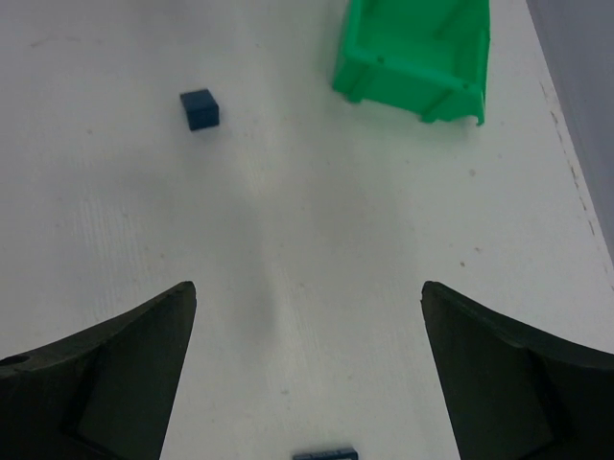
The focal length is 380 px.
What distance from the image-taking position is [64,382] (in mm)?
69

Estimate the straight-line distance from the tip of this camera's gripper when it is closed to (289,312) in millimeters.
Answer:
223

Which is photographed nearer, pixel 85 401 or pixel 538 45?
pixel 85 401

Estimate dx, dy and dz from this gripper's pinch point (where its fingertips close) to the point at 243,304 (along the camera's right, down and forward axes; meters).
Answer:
(-0.066, 0.046, 0.206)

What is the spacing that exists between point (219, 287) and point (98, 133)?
0.18m

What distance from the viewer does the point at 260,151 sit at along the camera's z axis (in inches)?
15.16

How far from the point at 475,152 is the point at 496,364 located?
1.332ft

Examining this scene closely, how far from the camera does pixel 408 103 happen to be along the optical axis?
418 millimetres

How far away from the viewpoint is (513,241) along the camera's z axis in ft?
1.43

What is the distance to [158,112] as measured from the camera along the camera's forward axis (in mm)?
368

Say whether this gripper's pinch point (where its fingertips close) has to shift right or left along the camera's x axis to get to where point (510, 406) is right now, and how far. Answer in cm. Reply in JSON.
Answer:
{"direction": "right", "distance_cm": 4.5}

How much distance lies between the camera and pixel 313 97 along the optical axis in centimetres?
41.0

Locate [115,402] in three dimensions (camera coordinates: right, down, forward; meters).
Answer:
(-0.046, 0.039, 0.087)

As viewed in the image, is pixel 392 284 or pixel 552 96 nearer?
pixel 392 284

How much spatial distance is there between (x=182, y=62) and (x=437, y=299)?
1.206 feet

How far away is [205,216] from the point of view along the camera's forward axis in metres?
0.36

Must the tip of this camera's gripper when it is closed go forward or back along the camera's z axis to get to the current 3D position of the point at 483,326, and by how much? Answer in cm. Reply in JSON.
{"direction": "back", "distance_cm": 5.3}

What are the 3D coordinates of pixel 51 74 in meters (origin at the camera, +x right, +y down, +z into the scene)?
(-0.248, -0.152, 0.350)

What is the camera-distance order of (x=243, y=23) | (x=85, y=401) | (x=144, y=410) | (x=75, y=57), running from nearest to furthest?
(x=85, y=401), (x=144, y=410), (x=75, y=57), (x=243, y=23)

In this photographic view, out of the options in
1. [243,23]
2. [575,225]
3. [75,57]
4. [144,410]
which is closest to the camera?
[144,410]

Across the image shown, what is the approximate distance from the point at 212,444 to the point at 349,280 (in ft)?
0.64

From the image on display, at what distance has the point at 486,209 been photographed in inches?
17.11

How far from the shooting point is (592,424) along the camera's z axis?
0.06 meters

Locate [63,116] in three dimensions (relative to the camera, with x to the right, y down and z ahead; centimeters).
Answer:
(-23.3, -11.1, 34.7)

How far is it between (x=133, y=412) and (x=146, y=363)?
0.041ft

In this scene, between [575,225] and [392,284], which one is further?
[575,225]

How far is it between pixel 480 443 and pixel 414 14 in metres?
0.46
